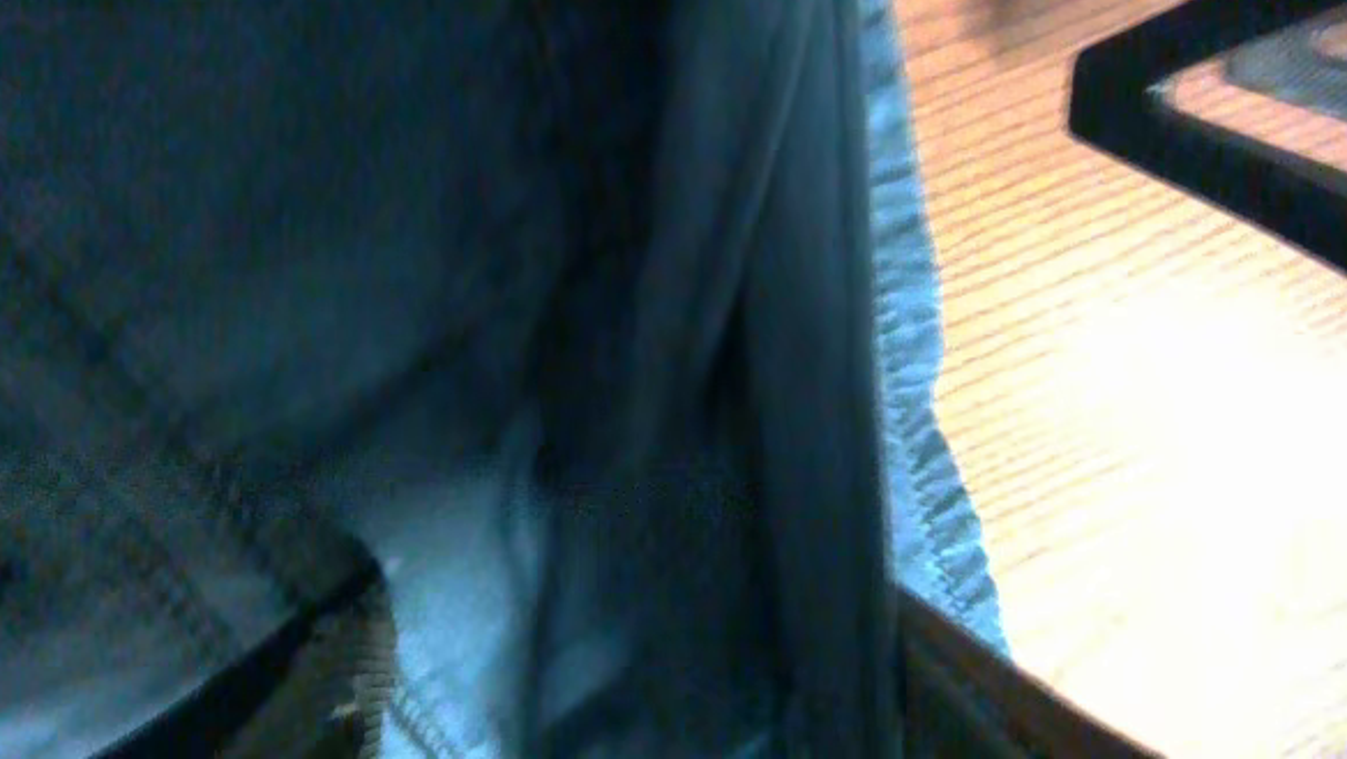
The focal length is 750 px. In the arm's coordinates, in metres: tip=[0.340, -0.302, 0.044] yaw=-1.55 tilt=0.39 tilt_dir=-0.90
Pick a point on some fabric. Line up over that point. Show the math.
Fabric: at (284, 167)
Spot straight below the gripper: (530, 470)
Error right in the picture ~ -0.038 m
Error up in the picture ~ 0.055 m
Picture right, in the arm's axes = (cos(yaw), sin(yaw)) = (cos(-1.55), sin(-1.55)) = (0.021, -1.000)
Picture up, in the arm's axes = (-sin(yaw), cos(yaw)) = (1.000, 0.021)
Move = error right * picture right + error up * picture up = -0.038 * (0.021, -1.000) + 0.055 * (1.000, 0.021) = (0.054, 0.039) m
Goal = tip + move = (0.340, -0.302) + (0.054, 0.039) = (0.394, -0.263) m
Length of the move = sqrt(0.054**2 + 0.039**2) = 0.067 m
Lined up before the move (within 0.02 m)? 0.067 >= 0.02, so no
